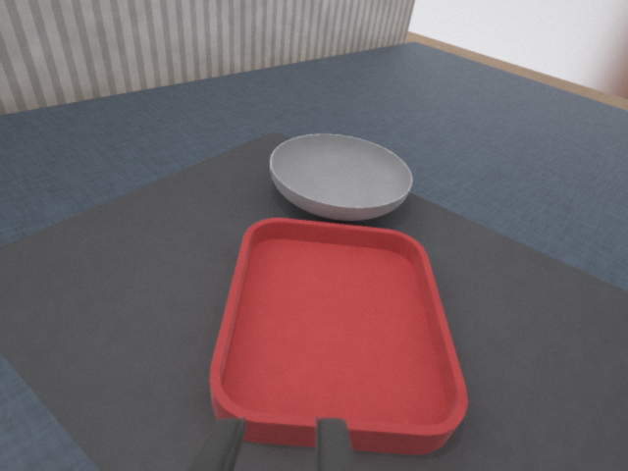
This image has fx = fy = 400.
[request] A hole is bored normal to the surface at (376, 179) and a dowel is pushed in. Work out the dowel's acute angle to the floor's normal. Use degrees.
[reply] Roughly 28 degrees
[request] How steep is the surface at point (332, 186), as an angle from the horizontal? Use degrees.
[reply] Roughly 0 degrees
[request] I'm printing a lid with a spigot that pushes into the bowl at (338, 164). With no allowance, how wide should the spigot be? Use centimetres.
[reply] Roughly 14.1 cm
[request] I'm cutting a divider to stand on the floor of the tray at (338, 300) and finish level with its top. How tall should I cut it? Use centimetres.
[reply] Roughly 1.9 cm
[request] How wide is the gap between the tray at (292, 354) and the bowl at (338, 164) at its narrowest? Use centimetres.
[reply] Roughly 1.0 cm
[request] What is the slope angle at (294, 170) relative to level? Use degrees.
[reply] Roughly 29 degrees
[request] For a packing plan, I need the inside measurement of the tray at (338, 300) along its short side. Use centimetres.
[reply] Roughly 14.1 cm
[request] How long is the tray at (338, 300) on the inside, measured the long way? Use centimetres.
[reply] Roughly 16.9 cm
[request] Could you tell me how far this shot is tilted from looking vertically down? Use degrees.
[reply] Roughly 51 degrees
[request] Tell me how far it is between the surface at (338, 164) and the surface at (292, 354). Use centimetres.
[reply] Roughly 25.8 cm
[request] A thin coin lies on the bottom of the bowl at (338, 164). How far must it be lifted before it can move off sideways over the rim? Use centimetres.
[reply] Roughly 3.5 cm
